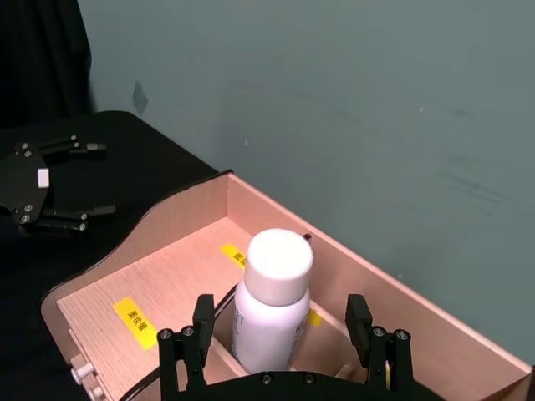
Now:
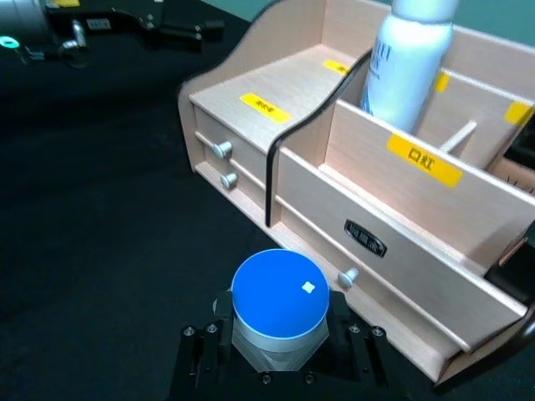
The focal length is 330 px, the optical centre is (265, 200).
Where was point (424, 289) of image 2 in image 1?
out of view
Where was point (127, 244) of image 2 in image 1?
out of view
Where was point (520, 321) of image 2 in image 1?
out of view
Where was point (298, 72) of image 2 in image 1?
[190, 261]
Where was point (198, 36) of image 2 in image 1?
[82, 226]
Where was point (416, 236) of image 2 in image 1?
out of view
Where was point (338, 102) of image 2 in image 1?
hidden
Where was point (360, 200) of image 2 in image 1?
out of view
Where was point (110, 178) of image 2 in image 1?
out of view
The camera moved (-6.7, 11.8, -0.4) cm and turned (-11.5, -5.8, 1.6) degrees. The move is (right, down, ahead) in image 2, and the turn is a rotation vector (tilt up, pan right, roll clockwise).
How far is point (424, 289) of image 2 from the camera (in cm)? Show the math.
In image 1: out of view, so can't triangulate
Depth ≈ 18.5 cm
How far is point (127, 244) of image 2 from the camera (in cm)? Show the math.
In image 1: out of view, so can't triangulate
Depth ≈ 27.5 cm
